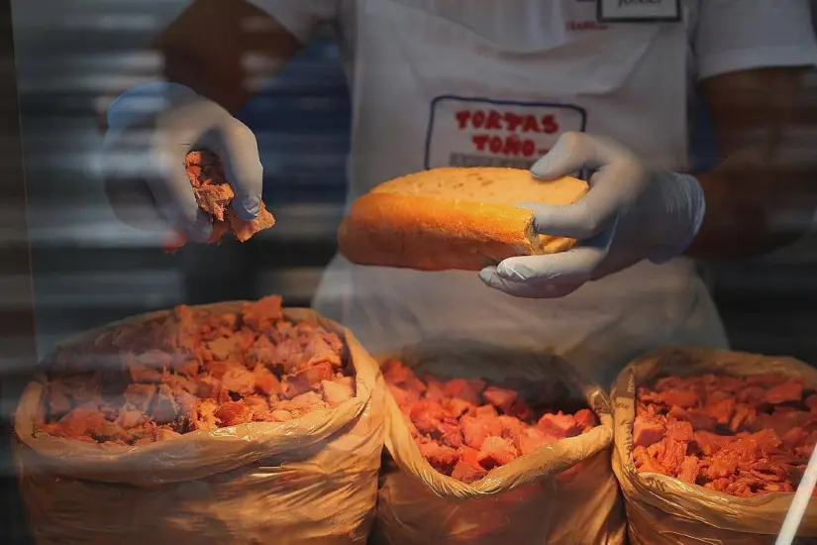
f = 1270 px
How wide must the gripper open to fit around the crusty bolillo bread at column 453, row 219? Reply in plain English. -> Width-wise, the crusty bolillo bread at column 453, row 219 comes in at 7 cm.
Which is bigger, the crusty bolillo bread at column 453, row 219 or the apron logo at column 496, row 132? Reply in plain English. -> Judging true size, the larger of the apron logo at column 496, row 132 and the crusty bolillo bread at column 453, row 219 is the crusty bolillo bread.
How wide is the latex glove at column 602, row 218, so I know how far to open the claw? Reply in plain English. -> The estimated width of the latex glove at column 602, row 218 is 10 cm.
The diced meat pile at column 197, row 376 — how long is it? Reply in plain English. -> In the real world, the longest dimension of the diced meat pile at column 197, row 376 is about 22 cm.
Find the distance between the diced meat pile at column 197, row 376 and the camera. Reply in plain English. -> The distance from the camera to the diced meat pile at column 197, row 376 is 91 cm.
